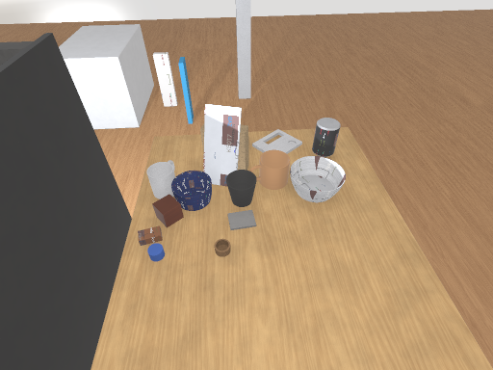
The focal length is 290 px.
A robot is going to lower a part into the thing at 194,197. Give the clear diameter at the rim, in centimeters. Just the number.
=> 10.2
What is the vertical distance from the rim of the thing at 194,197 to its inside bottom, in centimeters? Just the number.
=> 5.8
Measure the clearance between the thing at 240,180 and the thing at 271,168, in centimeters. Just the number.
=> 2.2
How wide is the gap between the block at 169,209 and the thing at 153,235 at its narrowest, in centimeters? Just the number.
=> 1.6
